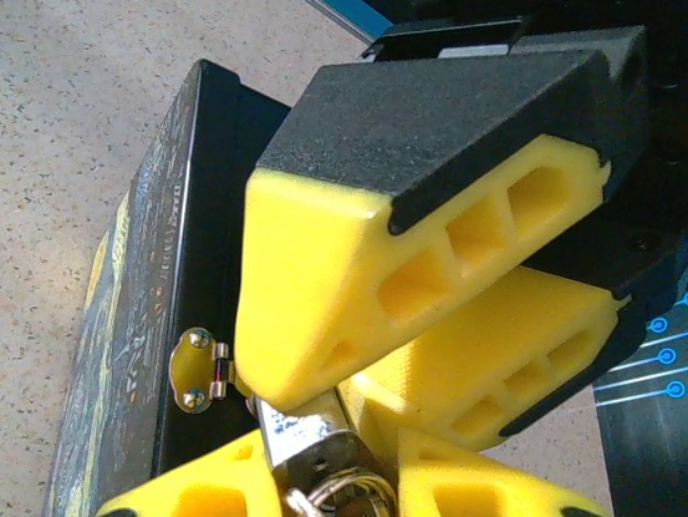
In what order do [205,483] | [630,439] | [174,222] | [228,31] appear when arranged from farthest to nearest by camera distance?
1. [630,439]
2. [228,31]
3. [174,222]
4. [205,483]

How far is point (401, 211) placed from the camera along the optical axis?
6.4 centimetres

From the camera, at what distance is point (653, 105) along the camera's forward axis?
0.084 m

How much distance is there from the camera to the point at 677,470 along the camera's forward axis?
462 mm

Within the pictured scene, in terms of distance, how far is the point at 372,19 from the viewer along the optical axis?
0.661 m

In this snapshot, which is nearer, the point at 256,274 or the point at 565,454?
the point at 256,274

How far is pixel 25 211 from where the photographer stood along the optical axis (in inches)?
11.44

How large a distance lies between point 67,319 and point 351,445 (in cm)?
26.0

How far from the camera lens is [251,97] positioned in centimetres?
18.5

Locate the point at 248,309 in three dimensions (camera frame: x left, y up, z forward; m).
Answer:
(0.016, -0.009, 0.082)

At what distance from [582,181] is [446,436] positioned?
55 mm

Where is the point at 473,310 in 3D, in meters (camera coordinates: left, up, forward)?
(-0.028, -0.011, 0.104)

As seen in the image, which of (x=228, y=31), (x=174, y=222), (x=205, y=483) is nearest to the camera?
(x=205, y=483)

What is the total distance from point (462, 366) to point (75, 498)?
0.159 meters

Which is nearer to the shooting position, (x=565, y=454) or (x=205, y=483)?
(x=205, y=483)

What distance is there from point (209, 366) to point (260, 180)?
0.065 metres

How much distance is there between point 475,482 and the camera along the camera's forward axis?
0.226ft

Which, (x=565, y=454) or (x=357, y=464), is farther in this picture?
(x=565, y=454)

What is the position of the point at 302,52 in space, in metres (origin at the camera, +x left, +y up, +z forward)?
(0.043, 0.216, 0.517)

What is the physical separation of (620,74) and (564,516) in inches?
2.40

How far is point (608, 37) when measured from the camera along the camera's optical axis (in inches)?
2.93

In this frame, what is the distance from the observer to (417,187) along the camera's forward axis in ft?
0.208

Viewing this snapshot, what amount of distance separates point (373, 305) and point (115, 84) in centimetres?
37.2
